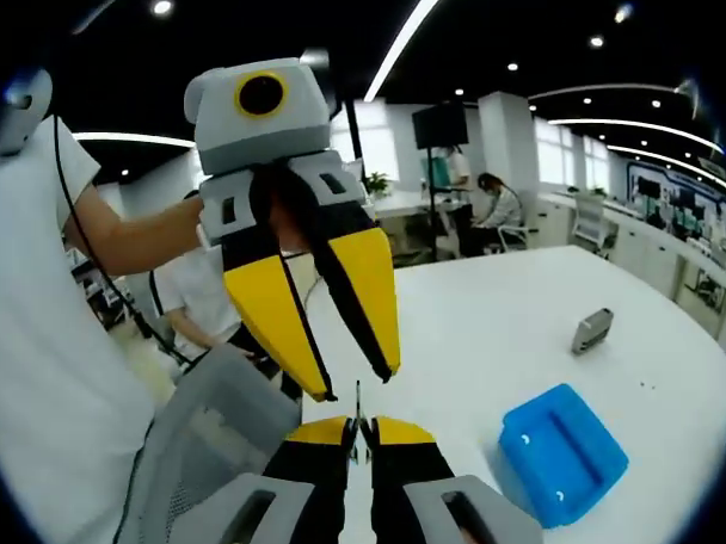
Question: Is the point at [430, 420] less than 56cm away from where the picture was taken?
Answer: yes

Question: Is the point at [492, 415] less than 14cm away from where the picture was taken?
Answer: no

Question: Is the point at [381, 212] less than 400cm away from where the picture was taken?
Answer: yes

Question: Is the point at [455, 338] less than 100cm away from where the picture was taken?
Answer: yes

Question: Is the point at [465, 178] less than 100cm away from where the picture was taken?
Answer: no

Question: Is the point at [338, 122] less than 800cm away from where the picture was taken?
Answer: yes

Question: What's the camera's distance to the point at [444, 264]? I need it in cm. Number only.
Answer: 80.4

